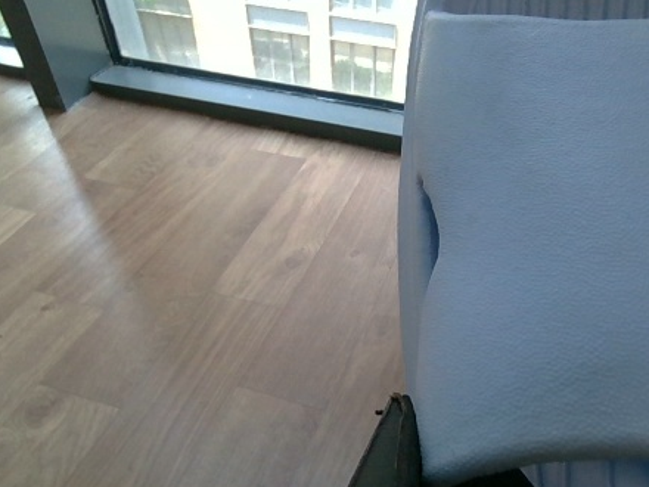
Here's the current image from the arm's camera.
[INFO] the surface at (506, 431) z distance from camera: 2.6 inches.
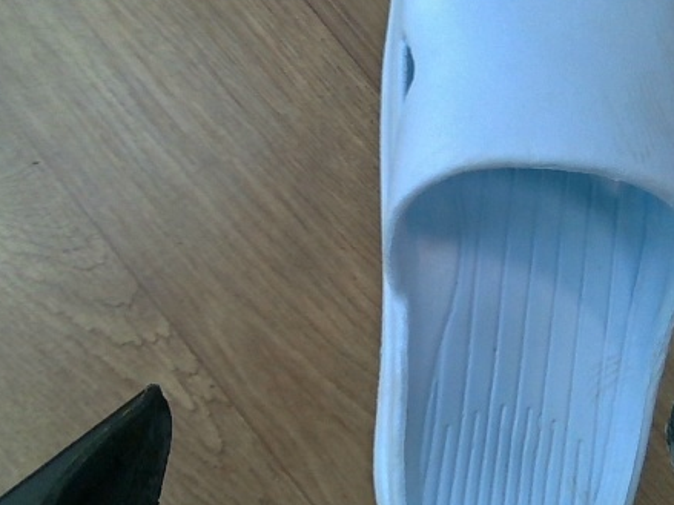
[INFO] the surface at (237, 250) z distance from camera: 8.5 inches.
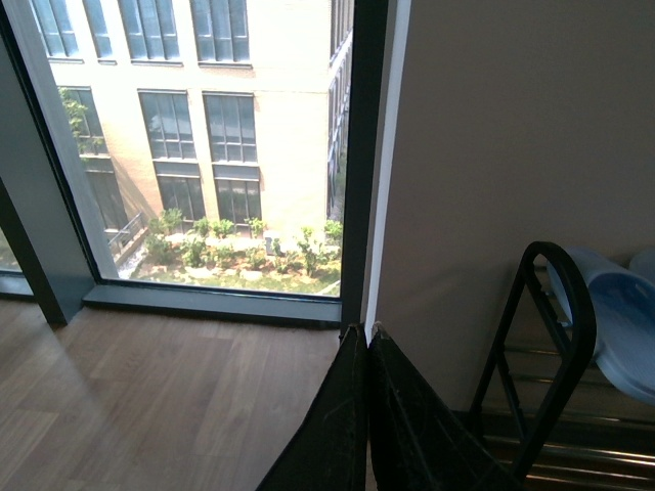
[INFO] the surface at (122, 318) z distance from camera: 47.0 inches.
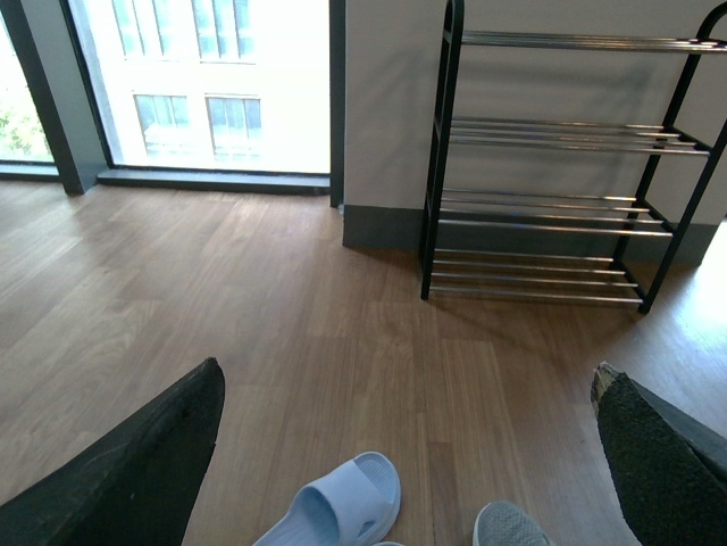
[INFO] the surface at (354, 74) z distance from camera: 37.0 inches.
